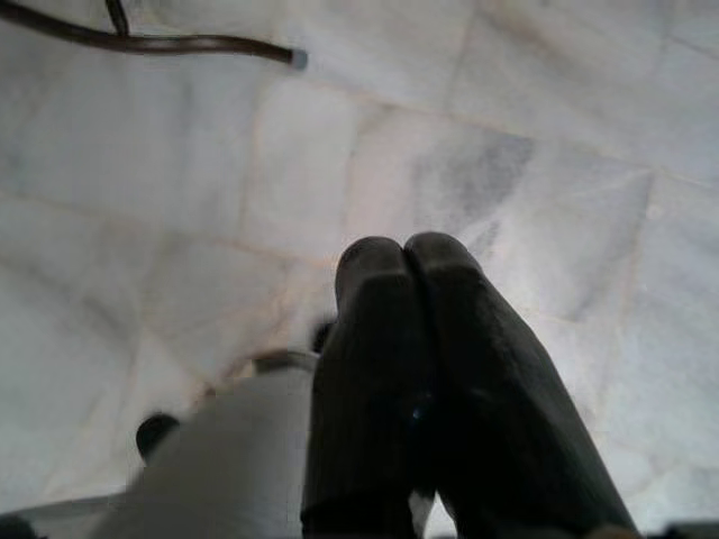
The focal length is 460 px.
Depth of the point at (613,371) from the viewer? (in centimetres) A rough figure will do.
About 65 cm from the camera.

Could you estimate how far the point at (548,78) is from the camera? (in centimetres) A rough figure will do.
65 cm from the camera.

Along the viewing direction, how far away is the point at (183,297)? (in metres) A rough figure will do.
Approximately 0.64 m.

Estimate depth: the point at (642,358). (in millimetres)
The depth is 649 mm.

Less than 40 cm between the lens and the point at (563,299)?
No

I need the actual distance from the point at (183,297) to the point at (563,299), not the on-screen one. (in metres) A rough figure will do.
Approximately 0.54 m.

